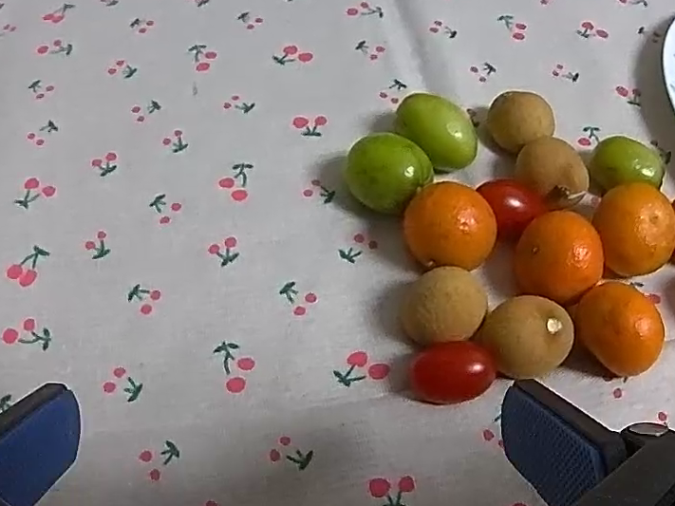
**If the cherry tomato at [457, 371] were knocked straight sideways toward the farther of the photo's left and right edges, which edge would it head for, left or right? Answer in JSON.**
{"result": "left"}

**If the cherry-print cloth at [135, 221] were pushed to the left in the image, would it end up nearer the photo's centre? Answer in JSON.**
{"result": "no"}

